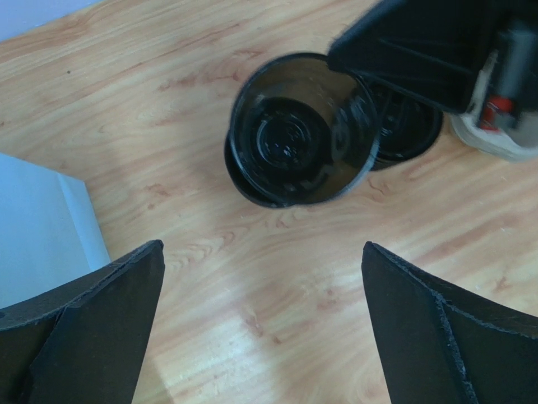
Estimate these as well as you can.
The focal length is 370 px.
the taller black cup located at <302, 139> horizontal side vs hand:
Right.
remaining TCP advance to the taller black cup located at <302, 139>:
0.140 meters.
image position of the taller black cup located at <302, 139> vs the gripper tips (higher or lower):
Higher.
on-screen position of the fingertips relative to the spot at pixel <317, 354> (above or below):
Above.
